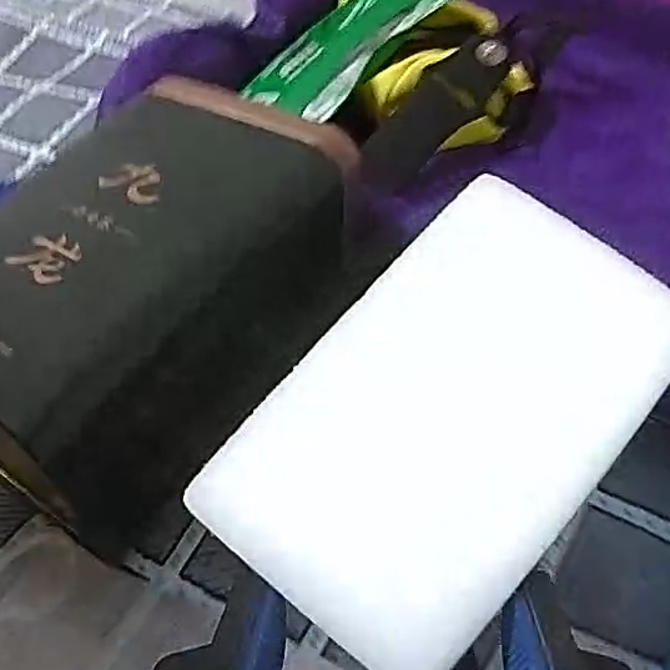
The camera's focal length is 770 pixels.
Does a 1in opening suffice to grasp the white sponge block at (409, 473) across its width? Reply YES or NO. NO
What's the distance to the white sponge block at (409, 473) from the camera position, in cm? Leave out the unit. 11
